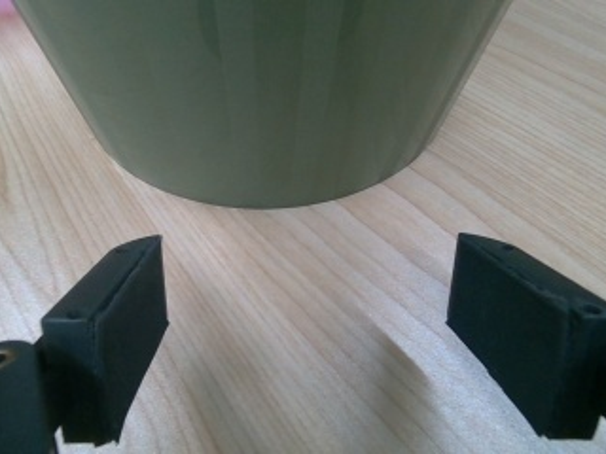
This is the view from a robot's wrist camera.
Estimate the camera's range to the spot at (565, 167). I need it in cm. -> 16.5
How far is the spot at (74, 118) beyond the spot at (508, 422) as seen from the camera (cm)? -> 5.5
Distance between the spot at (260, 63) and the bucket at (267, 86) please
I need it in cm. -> 0.7
